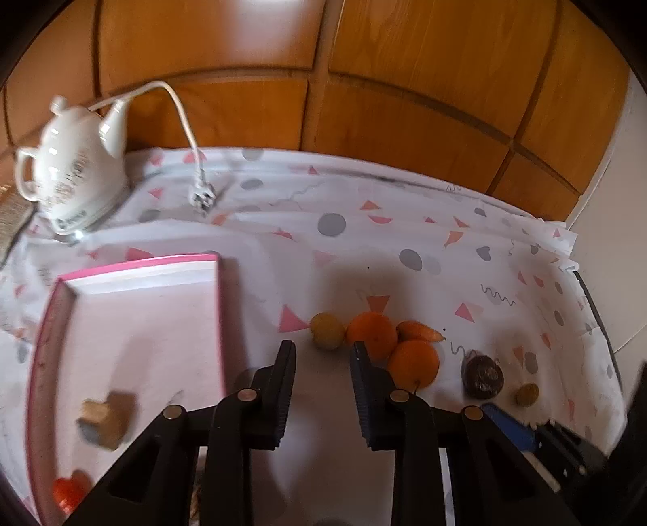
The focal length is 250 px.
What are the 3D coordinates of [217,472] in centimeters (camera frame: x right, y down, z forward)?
(-2.6, 4.8, 4.5)

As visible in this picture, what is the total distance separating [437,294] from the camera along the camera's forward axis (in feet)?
0.821

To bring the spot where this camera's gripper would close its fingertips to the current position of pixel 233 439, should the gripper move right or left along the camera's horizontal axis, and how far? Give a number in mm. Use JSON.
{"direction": "left", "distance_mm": 24}

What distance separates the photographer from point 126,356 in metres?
0.146

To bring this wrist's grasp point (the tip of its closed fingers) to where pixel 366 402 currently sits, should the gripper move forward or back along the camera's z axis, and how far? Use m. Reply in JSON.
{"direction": "back", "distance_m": 0.053}

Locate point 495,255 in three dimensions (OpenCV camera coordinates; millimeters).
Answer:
(267, -41, 310)

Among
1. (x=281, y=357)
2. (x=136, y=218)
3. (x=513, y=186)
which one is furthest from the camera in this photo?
(x=513, y=186)

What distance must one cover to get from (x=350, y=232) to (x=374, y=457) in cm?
22.1

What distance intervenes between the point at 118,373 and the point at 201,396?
7.6cm

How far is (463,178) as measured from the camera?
0.391 m

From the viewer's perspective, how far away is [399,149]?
356mm

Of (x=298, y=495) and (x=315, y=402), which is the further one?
(x=315, y=402)

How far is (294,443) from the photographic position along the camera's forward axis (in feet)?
0.453

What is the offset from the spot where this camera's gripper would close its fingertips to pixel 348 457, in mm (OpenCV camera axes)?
(19, 84, 7)

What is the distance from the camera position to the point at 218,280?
0.181m

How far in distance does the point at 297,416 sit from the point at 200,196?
252 mm

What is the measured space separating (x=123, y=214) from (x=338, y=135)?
1.099 feet

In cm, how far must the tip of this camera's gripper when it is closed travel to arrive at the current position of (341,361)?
6.2

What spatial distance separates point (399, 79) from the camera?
26.0cm

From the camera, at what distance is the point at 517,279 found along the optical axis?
0.300 metres

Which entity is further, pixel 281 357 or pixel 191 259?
pixel 191 259

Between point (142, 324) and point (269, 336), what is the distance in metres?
0.110

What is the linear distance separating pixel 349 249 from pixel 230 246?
0.406ft

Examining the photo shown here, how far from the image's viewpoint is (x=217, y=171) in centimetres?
32.1

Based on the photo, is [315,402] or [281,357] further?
[315,402]

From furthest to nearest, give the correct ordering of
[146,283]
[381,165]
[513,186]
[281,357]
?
[513,186] → [381,165] → [146,283] → [281,357]

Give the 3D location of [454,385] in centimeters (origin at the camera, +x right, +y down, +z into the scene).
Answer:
(11.9, 9.2, 18.5)
